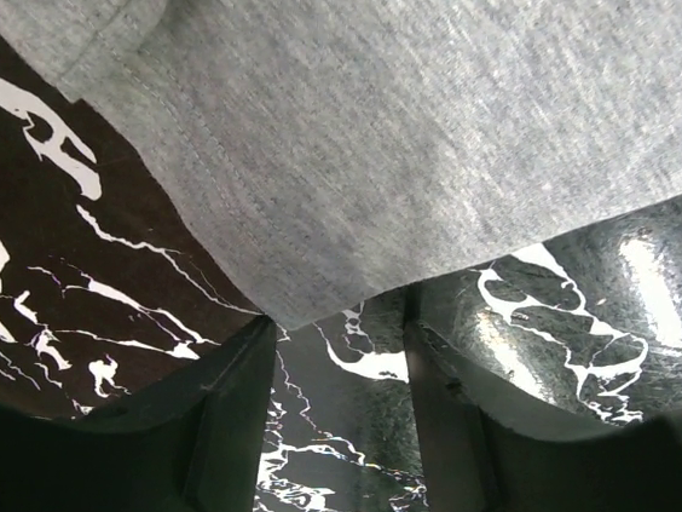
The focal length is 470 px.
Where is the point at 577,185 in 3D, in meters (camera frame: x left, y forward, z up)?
(-0.059, 0.116, 0.017)

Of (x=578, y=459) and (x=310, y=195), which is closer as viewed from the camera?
(x=578, y=459)

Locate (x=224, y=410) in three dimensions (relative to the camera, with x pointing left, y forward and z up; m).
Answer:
(0.021, 0.085, -0.028)

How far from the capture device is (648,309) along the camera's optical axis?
5.69 inches

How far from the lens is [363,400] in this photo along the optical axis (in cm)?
17.4

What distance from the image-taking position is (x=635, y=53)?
0.100 meters

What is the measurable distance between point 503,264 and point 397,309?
35 millimetres

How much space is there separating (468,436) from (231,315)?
0.095 metres

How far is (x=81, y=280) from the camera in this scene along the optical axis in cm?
14.6

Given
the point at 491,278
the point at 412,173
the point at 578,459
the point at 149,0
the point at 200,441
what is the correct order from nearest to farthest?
the point at 578,459
the point at 200,441
the point at 149,0
the point at 412,173
the point at 491,278

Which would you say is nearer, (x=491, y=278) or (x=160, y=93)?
(x=160, y=93)

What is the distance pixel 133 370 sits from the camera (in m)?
0.169

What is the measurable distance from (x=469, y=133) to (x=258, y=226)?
0.060m

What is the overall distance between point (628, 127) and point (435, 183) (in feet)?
0.149

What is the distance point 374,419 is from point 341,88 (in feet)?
0.408

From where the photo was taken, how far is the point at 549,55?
10.1 centimetres

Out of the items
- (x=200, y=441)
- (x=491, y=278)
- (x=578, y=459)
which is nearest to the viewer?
(x=578, y=459)

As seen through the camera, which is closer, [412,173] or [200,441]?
[200,441]

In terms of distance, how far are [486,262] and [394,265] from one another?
2.8 cm

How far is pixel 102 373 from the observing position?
0.559ft

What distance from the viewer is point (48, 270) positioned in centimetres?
14.5

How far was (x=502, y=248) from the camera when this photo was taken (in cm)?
12.9

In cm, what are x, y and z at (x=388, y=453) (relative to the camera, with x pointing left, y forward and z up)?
(-2.0, 19.2, -8.2)
